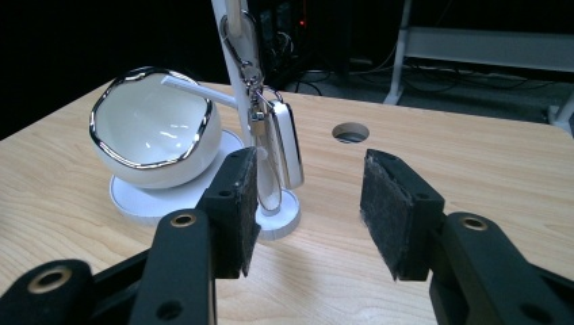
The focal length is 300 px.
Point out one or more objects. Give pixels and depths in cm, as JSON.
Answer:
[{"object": "white post", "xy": [237, 41], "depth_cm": 17.8}, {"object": "white key fob", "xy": [286, 145], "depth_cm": 19.9}]

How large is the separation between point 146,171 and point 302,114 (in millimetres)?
246

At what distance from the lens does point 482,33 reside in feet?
4.29

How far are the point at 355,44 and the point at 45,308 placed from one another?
2.19 meters

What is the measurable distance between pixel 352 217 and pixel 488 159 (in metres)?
0.18

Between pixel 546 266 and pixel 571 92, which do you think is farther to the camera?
pixel 571 92

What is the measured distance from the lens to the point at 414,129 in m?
0.39

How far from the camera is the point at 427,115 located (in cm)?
41.3

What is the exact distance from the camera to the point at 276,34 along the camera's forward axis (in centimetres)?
179.6

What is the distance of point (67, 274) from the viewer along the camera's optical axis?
0.182ft

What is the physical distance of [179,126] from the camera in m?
0.37

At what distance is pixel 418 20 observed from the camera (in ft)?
5.06

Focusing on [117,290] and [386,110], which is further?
[386,110]

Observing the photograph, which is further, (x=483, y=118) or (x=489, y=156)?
(x=483, y=118)

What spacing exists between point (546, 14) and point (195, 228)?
1.90 metres

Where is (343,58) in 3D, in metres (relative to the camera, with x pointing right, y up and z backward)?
(0.318, 0.579, -1.647)

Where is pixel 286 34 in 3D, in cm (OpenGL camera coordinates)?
(-0.1, 80.2, -184.3)

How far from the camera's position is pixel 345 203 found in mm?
308
